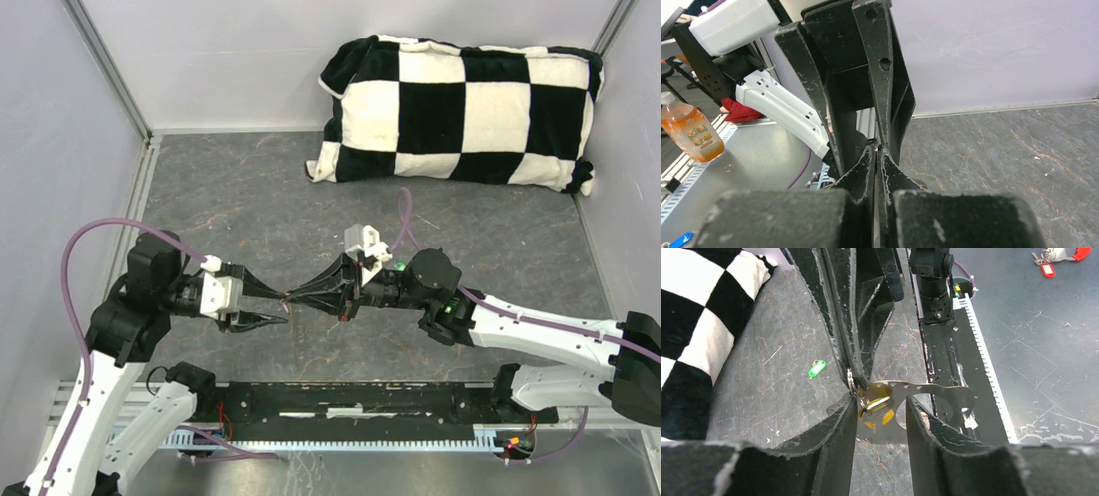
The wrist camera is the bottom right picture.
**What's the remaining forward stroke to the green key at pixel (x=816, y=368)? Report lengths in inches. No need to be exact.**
11 in

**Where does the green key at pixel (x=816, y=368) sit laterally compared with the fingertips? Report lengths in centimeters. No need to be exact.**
Left by 16 cm

